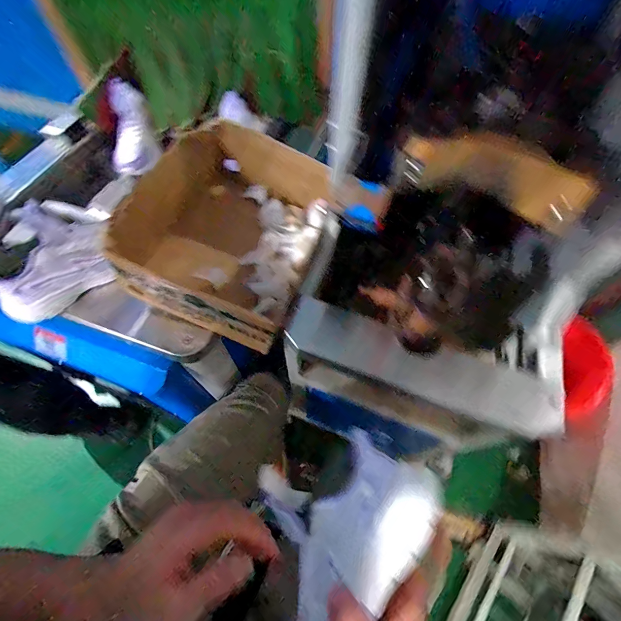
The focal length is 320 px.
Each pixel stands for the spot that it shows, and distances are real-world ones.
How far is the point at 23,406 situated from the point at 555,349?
1321 millimetres

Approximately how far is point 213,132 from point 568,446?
4.068 ft

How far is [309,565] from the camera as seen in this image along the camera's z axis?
313 millimetres

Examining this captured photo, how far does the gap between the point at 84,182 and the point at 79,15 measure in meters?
0.326

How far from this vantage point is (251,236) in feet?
2.201

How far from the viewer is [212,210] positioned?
23.20 inches

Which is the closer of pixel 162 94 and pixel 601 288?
pixel 162 94

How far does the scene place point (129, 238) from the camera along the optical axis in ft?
1.643

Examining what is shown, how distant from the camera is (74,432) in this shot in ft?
3.569

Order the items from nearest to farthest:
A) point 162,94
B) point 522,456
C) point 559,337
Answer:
point 559,337
point 162,94
point 522,456

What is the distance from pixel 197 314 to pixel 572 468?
3.714 feet

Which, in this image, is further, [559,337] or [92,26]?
[92,26]

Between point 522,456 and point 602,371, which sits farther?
point 522,456

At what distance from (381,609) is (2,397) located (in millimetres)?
1113

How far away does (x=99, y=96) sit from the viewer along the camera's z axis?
2.383 feet

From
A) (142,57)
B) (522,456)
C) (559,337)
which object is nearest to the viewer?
(559,337)

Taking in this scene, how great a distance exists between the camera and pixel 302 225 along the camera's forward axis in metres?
0.591

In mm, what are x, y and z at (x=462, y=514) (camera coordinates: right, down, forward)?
(491, 660, 1022)

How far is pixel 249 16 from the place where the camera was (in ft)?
2.159

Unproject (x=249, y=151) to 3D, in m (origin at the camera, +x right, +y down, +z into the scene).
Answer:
(-0.109, -0.285, 0.568)

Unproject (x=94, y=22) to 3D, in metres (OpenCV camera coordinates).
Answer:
(-0.395, -0.528, 0.579)

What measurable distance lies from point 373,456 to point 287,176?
1.719ft

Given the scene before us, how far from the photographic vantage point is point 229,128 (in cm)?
53.0
